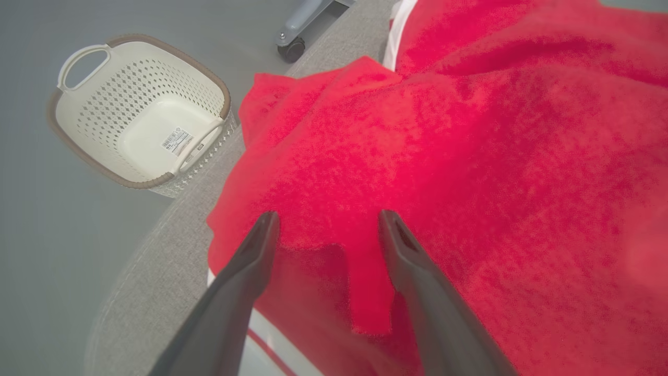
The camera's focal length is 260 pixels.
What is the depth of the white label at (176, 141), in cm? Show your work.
True size ≈ 5.5 cm
Endpoints: (169, 150), (185, 131)
Size in the image = √((185 - 169)² + (150 - 131)²) = 25 px
Depth = focal length · true size / size in the image = 260 · 5.5 / 25 = 57.2 cm
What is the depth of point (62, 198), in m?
0.59
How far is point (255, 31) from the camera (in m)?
0.66
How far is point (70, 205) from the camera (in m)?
0.58
